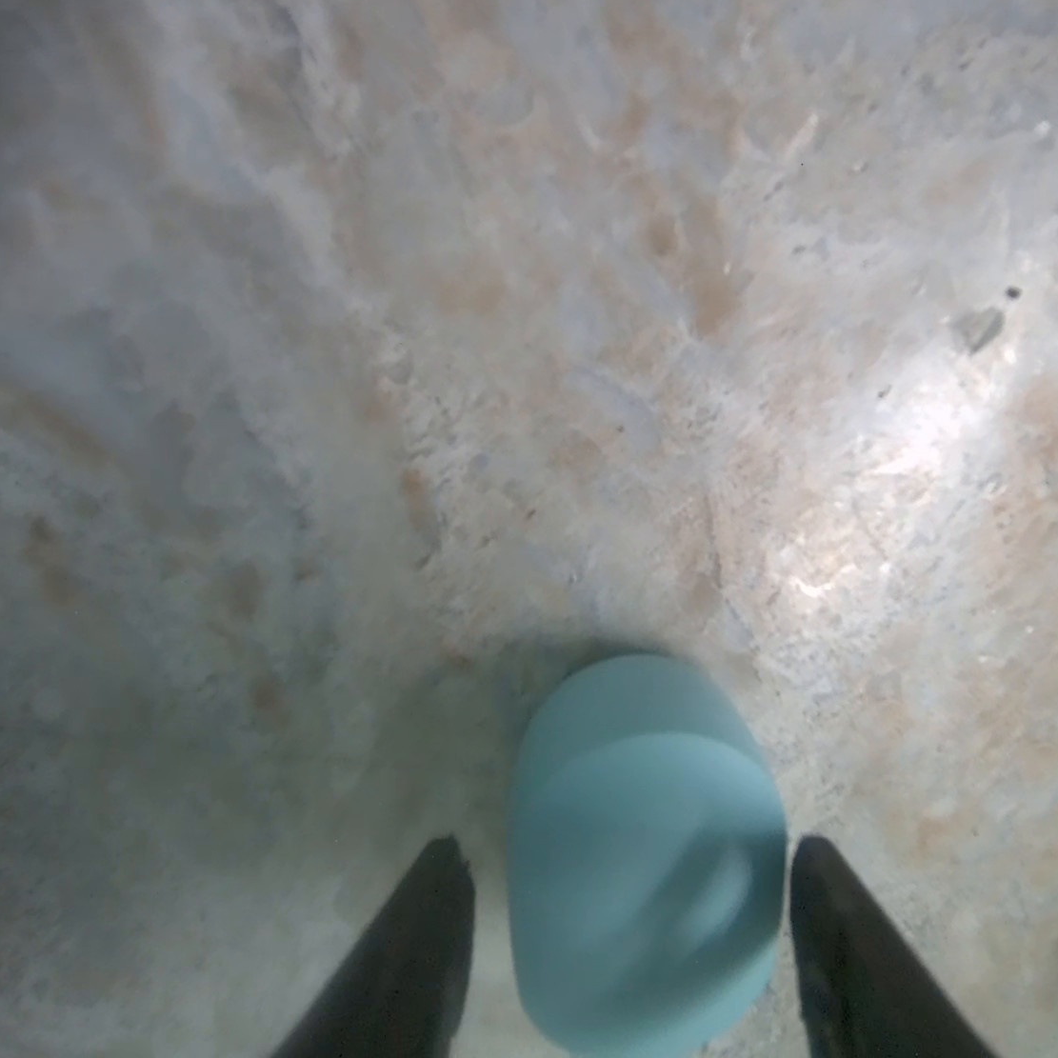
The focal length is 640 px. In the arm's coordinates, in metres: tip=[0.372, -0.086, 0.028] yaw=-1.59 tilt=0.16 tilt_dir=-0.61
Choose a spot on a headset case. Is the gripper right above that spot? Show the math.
Headset case: pixel (646, 854)
Going straight down, the gripper lands at: (625, 861)
Offset right in the image ≈ 0.002 m
Offset up in the image ≈ 0.011 m
Image right, in the arm's axes = (cos(yaw), sin(yaw)) = (cos(-1.59), sin(-1.59)) = (-0.019, -1.000)
Image up, in the arm's axes = (-sin(yaw), cos(yaw)) = (1.000, -0.019)
Move = offset right × image right + offset up × image up = 0.002 × (-0.019, -1.000) + 0.011 × (1.000, -0.019) = (0.011, -0.002) m
Target = tip + move = (0.372, -0.086) + (0.011, -0.002) = (0.383, -0.088) m
Distance to move = √(0.011² + (-0.002)²) = 0.011 m
Lined up (within 0.02 m)? 0.011 < 0.02, so yes
